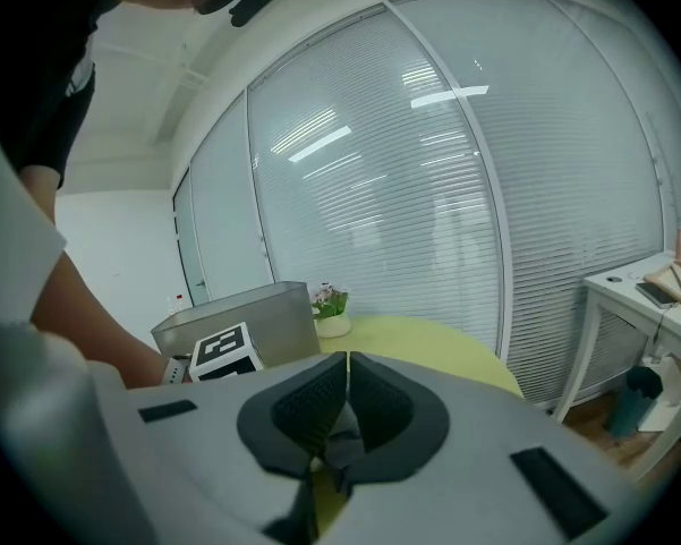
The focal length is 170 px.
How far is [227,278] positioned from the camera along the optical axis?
1236mm

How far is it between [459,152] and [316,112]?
66.1cm

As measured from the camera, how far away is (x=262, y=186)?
0.867 m

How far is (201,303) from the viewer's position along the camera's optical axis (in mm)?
1723

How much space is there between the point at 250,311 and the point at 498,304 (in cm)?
77.1

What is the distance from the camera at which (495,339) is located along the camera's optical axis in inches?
20.07

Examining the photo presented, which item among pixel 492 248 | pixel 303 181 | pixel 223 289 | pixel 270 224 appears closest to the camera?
pixel 492 248

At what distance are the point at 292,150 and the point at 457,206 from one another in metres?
0.787

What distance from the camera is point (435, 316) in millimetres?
610

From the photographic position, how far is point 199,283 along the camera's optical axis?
1561 millimetres

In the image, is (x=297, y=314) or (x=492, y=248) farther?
(x=492, y=248)

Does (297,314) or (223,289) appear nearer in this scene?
(297,314)

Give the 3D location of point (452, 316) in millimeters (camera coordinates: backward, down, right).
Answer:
(-579, 175, 430)

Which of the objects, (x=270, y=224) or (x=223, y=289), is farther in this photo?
(x=223, y=289)

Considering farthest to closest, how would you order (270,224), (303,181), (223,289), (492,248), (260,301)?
(223,289) > (270,224) > (303,181) > (492,248) > (260,301)

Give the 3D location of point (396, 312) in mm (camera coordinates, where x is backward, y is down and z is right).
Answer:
(-678, 165, 228)

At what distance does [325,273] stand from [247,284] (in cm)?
66.0

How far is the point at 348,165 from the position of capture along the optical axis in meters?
0.631

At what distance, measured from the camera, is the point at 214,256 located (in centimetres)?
127.1

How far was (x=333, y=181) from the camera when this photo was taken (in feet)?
2.222

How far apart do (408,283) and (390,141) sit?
1.832 ft

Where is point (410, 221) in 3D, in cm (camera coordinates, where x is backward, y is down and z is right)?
(-57.8, -18.5, 25.5)

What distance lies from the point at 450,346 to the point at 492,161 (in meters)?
0.598
